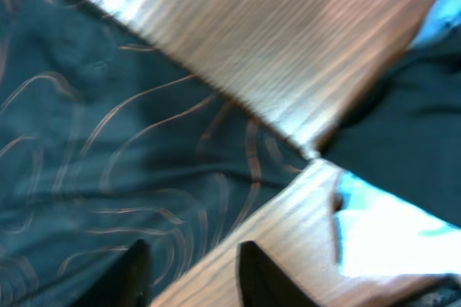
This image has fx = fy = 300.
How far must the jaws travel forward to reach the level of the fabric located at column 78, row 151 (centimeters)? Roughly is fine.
8 cm

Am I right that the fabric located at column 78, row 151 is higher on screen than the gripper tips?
yes

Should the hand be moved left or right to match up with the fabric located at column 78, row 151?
left

